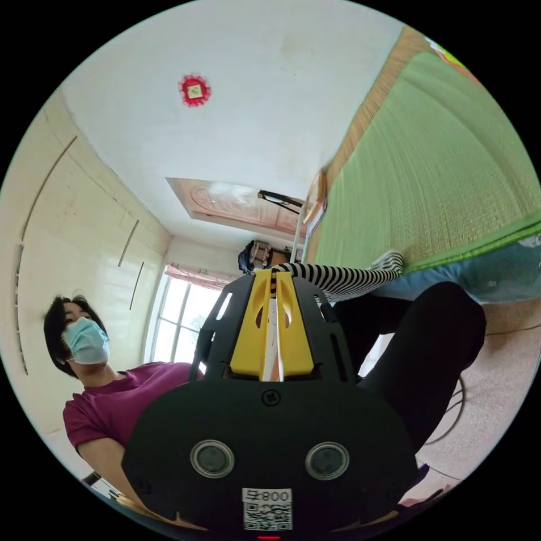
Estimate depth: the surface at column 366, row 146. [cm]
Maybe 70 cm.
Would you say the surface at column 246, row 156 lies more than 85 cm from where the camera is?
Yep
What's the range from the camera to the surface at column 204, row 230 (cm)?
Somewhere near 337 cm.
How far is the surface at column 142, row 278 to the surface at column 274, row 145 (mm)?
That's roughly 4083 mm.
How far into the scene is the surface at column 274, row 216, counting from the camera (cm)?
It's 259 cm away.
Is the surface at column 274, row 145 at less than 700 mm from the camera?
Nope
